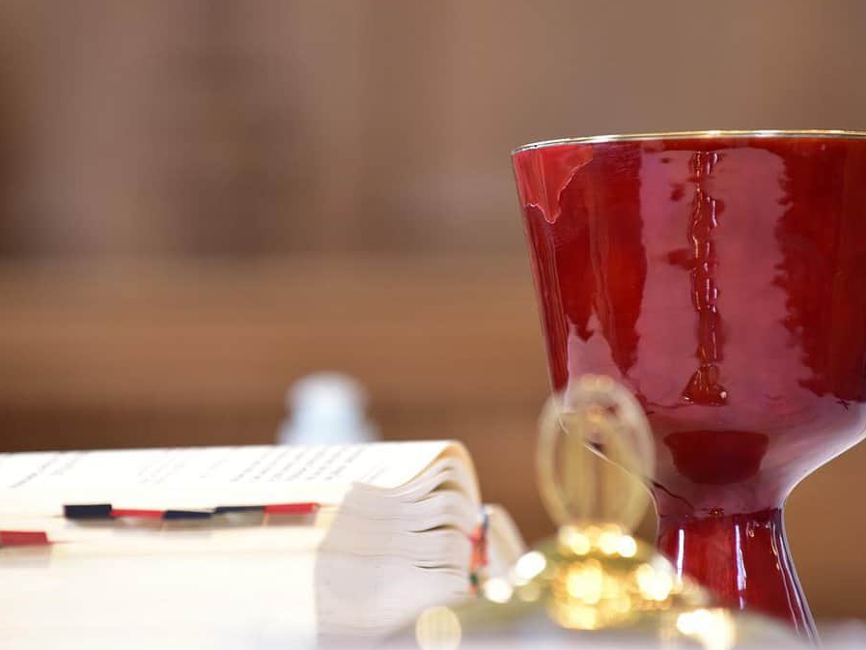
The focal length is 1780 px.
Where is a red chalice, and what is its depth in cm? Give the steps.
Position in the image: (725, 315)
Edges: (697, 134), (774, 614)
Size in the image = √((774 − 697)² + (614 − 134)²) = 486 px
Actual size ≈ 13.3 cm
Depth = focal length × actual size ÷ size in the image = 1780 × 13.3 ÷ 486 = 48.7 cm
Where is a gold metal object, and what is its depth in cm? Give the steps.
Position in the image: (592, 546)
Edges: (592, 376), (596, 629)
Size in the image = √((596 − 592)² + (629 − 376)²) = 253 px
Actual size ≈ 5.4 cm
Depth = focal length × actual size ÷ size in the image = 1780 × 5.4 ÷ 253 = 38.0 cm
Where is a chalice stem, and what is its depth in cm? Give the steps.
Position in the image: (740, 562)
Edges: (662, 516), (813, 622)
Size in the image = √((813 − 662)² + (622 − 516)²) = 184 px
Actual size ≈ 5.3 cm
Depth = focal length × actual size ÷ size in the image = 1780 × 5.3 ÷ 184 = 51.3 cm
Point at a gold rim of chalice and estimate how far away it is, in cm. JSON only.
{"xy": [729, 133], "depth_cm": 47.5}
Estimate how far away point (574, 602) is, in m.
0.370
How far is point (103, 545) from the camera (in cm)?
48.7
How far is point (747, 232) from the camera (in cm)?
47.9
